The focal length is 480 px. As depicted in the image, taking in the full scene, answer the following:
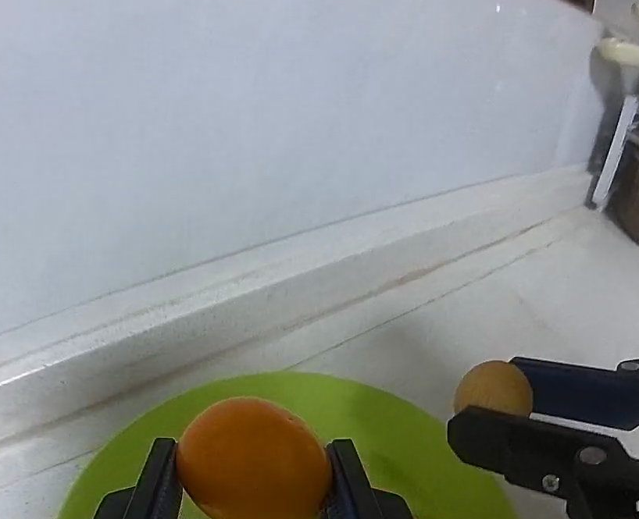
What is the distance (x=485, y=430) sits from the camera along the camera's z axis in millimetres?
120

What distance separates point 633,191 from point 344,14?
1.549ft

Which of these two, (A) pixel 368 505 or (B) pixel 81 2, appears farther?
(B) pixel 81 2

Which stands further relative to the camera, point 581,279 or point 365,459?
point 581,279

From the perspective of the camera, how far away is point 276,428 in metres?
0.096

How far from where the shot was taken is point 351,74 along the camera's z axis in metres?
0.262

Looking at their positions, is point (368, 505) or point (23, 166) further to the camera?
point (23, 166)

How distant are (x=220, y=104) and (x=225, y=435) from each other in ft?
0.574

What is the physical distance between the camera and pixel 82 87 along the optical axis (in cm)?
17.4

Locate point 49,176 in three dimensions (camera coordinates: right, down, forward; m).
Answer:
(-0.115, -0.040, 0.184)

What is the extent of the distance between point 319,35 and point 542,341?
0.269m

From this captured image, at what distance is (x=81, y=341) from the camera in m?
0.229

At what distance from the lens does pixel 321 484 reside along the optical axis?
0.095m

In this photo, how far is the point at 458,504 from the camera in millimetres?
208

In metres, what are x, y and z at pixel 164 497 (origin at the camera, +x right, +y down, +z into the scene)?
(-0.030, 0.046, 0.082)

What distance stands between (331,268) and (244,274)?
6.3cm

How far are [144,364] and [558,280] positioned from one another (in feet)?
1.212

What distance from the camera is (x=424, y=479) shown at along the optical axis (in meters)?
0.220

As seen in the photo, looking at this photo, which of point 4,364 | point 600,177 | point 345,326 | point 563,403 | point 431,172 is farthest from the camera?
point 600,177

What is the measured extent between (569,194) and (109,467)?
1.833 ft

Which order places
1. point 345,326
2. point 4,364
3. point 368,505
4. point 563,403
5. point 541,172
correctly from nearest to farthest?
point 368,505 < point 563,403 < point 4,364 < point 345,326 < point 541,172

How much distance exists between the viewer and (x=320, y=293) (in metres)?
0.322

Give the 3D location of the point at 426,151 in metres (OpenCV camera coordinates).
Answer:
(0.079, -0.080, 0.340)
